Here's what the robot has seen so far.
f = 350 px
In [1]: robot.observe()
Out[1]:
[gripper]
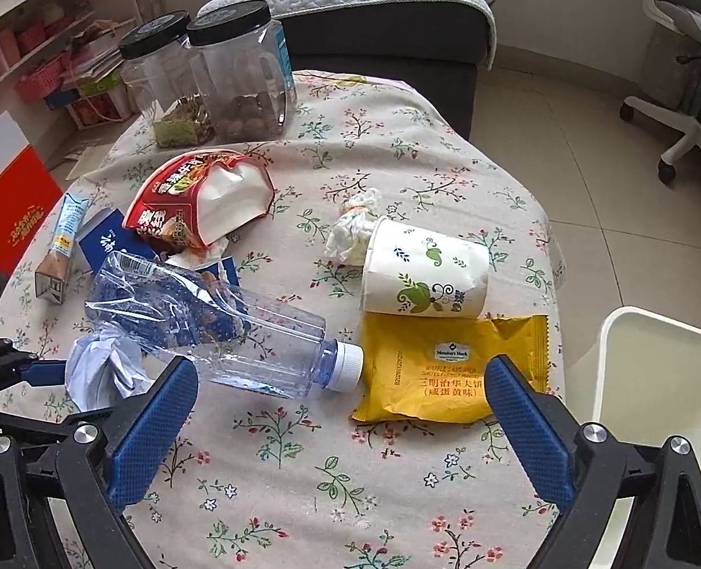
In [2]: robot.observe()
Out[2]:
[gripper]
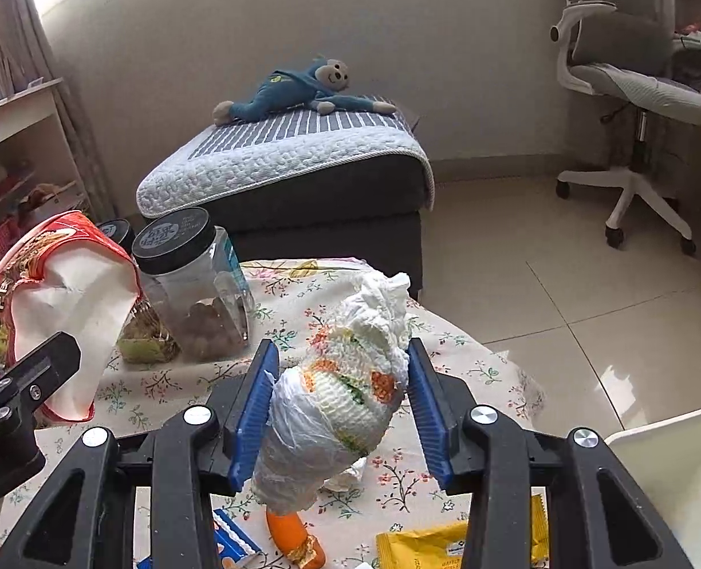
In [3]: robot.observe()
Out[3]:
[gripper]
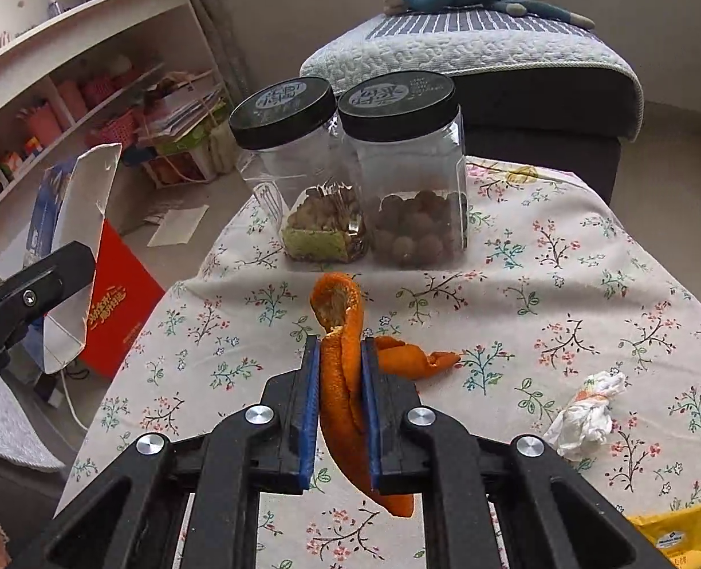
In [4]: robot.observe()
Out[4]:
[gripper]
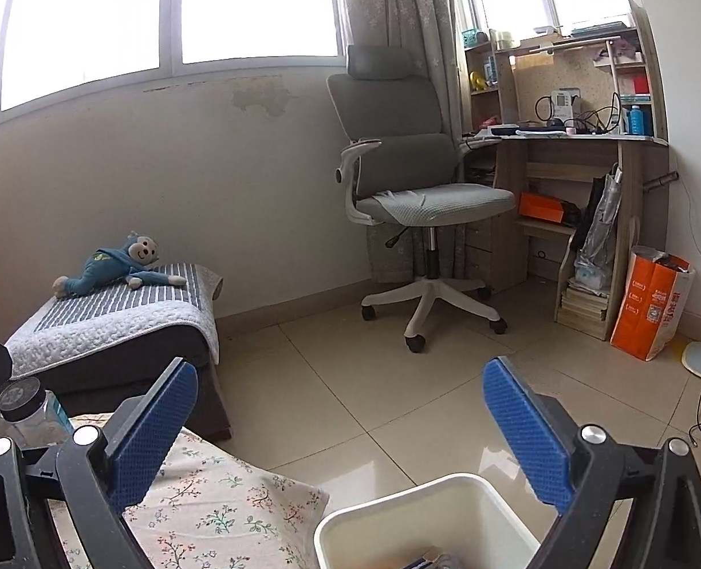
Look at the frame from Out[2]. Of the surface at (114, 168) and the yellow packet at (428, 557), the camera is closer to the yellow packet at (428, 557).
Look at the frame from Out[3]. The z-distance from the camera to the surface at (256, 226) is 0.422 meters.
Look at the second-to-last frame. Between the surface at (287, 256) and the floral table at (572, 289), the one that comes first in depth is the floral table at (572, 289).
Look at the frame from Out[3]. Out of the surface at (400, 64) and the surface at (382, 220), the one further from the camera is the surface at (400, 64).
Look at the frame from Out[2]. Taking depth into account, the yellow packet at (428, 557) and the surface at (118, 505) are 0.238 meters apart.
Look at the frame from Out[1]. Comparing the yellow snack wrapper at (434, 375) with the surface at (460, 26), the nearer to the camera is the yellow snack wrapper at (434, 375).
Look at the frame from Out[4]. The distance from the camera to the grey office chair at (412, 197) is 1.055 meters.
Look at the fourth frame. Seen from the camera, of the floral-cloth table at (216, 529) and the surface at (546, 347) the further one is the surface at (546, 347).
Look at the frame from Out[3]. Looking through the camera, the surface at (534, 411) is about 0.214 meters away.
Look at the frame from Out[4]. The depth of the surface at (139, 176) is 1.056 meters.
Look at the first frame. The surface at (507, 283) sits 0.258 meters from the camera.
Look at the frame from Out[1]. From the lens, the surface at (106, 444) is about 0.066 meters away.
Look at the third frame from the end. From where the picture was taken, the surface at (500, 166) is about 1.194 meters away.
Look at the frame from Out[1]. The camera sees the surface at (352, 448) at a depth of 0.206 meters.
